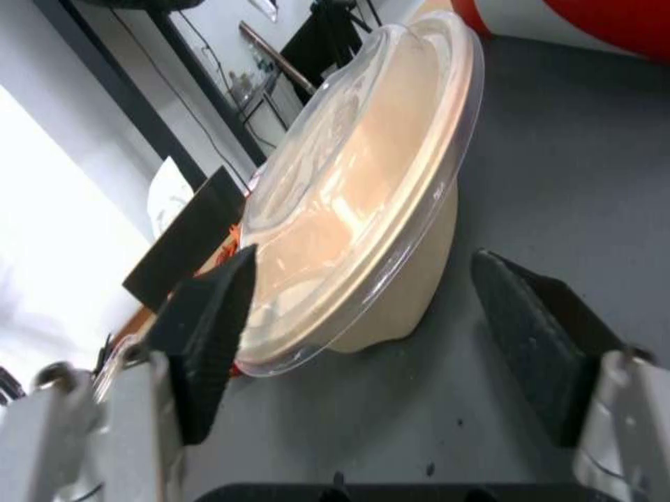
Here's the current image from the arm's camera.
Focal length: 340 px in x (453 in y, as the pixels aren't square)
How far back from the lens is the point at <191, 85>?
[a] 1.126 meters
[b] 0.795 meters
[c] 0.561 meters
a
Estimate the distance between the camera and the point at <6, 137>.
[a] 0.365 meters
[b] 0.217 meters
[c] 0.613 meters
c
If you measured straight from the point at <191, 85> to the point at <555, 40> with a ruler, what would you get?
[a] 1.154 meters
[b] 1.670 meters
a
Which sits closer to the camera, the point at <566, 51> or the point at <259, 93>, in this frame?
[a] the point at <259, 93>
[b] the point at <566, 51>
b
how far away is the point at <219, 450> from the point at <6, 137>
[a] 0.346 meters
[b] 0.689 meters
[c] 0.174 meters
b
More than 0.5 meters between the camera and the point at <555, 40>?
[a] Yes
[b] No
b
